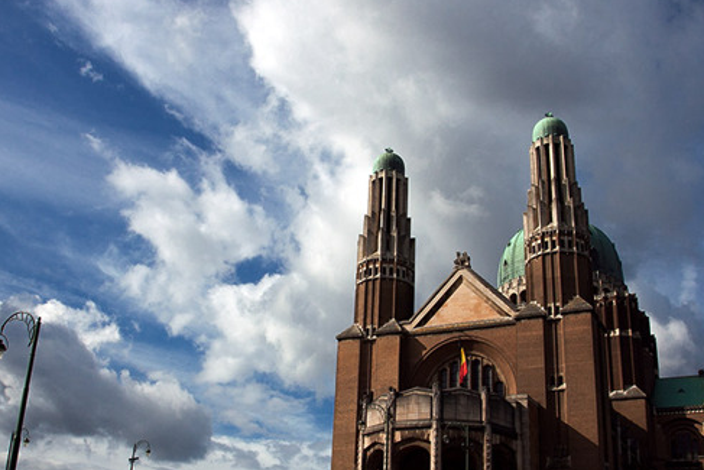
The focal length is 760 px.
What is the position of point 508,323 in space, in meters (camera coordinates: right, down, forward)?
(10.93, 6.20, 53.24)

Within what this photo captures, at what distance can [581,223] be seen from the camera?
57.0m

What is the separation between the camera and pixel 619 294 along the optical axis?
7498 cm

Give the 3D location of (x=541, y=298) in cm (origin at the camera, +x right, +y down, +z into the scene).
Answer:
(1343, 454, 5403)

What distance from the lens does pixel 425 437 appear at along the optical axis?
44018 mm

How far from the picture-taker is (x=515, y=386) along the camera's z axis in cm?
5118

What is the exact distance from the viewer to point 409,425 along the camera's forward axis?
44284 mm

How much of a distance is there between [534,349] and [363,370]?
511 inches

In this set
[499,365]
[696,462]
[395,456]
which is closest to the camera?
[395,456]

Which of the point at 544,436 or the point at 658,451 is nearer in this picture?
the point at 544,436

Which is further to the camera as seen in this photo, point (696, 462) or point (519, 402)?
point (696, 462)

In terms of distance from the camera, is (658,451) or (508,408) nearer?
(508,408)

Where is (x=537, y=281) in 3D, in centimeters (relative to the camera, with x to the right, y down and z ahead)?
(1345, 340, 5543)

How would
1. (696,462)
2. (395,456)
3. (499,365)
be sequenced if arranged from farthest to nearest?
(696,462) > (499,365) > (395,456)

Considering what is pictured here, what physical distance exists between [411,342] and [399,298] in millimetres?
5007

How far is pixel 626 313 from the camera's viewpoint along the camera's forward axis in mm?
73280

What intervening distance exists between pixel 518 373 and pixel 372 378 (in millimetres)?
10983

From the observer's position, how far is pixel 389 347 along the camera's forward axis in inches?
2206

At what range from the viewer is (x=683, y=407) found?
7189 cm

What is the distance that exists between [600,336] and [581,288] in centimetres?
372

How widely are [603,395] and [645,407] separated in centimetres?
1814

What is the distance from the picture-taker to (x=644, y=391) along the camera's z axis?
2831 inches

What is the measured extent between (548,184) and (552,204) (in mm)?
2283
